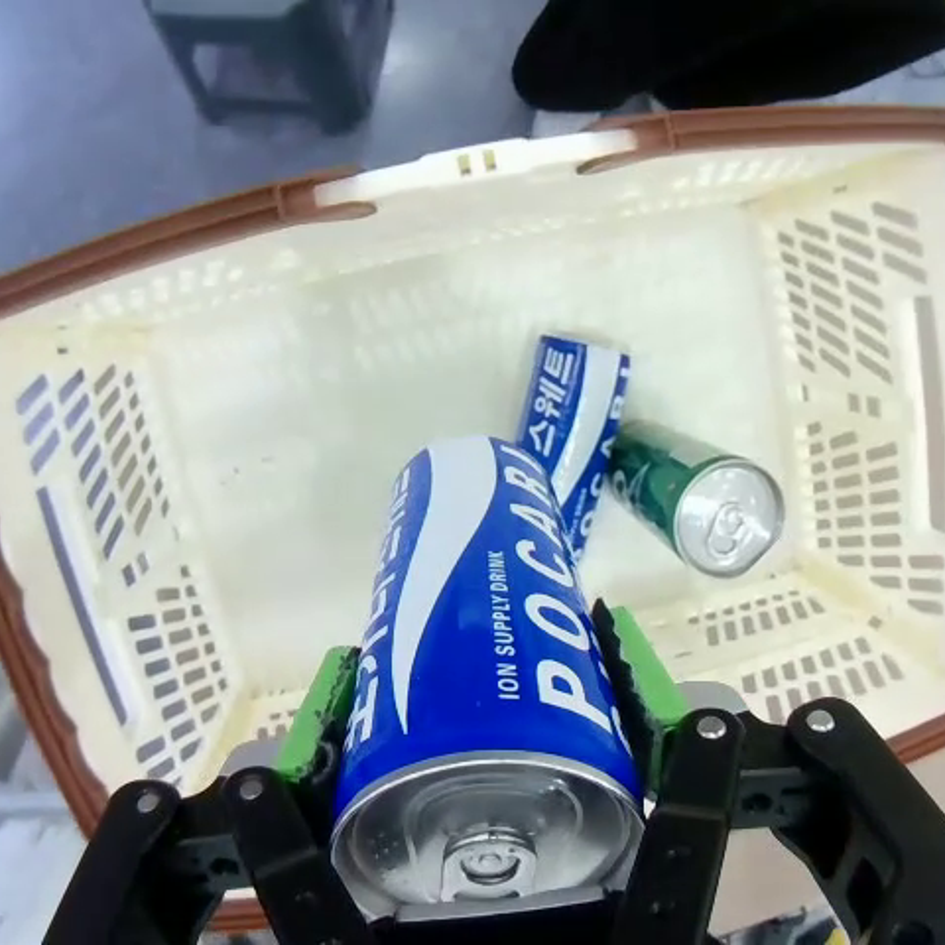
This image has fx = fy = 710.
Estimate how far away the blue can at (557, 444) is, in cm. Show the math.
Actual size ≈ 4.9 cm
Edges: (519, 436), (609, 456)
Size in the image = √((609 - 519)² + (456 - 436)²) = 92 px
Depth = focal length × actual size / size in the image = 710 × 4.9 / 92 = 37.8 cm
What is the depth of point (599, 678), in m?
0.12
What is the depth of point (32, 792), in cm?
133.7
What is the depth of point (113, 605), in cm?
28.9
